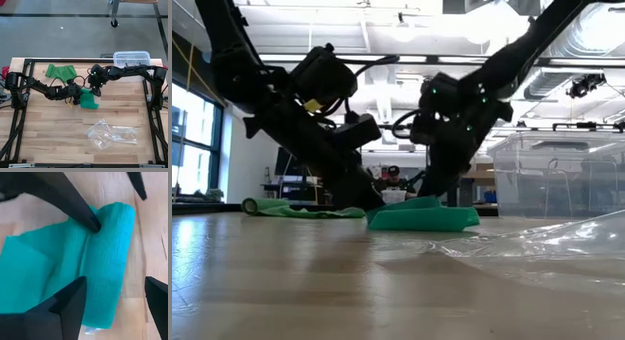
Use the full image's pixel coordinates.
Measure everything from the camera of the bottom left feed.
lateral and vertical fingertip move to the rolled tube at <111, 260>: 0.003 m to the left / 0.006 m up
